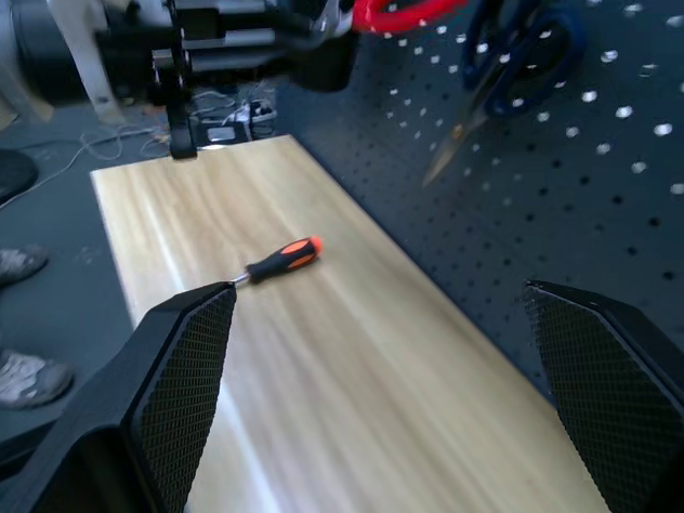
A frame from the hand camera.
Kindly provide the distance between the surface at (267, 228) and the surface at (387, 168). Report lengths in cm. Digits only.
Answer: 15.6
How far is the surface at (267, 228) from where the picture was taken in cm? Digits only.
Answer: 50.2
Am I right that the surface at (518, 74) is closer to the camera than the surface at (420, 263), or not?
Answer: Yes.
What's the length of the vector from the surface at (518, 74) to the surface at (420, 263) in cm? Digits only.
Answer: 23.2
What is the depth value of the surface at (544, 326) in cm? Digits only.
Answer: 9.6
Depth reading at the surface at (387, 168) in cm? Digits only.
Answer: 46.4
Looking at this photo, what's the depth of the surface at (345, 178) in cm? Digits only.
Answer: 55.9
